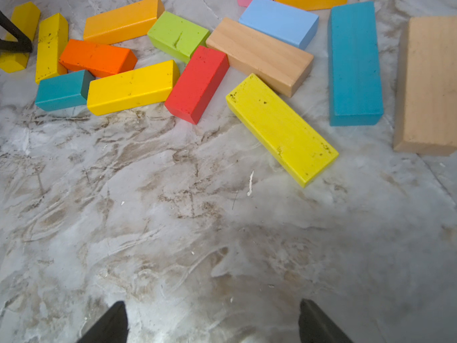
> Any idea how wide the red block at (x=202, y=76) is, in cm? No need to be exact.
Around 3 centimetres.
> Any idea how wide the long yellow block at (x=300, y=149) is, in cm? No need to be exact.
Around 3 centimetres.
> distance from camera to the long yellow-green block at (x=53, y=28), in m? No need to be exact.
Around 0.27 metres.
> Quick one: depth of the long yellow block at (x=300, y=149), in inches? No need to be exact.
Around 6 inches.
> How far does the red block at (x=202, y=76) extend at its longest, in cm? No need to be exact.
Around 6 centimetres.
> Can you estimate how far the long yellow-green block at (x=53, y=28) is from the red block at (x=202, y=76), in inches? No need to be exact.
Around 8 inches.
